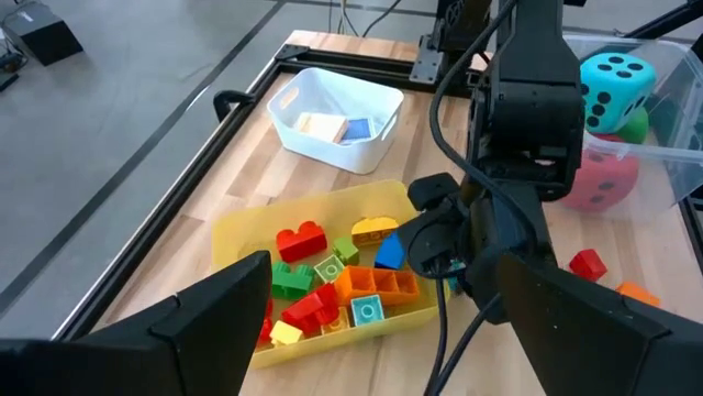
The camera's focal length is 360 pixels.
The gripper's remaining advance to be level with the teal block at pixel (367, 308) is 23.6 cm.
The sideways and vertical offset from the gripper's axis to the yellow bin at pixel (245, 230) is 16.0 cm to the left and 14.6 cm down.
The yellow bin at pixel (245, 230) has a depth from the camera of 48.2 cm.
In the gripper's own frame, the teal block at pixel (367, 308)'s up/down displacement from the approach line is 19.3 cm down.
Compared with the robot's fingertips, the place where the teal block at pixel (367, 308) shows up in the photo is lower.
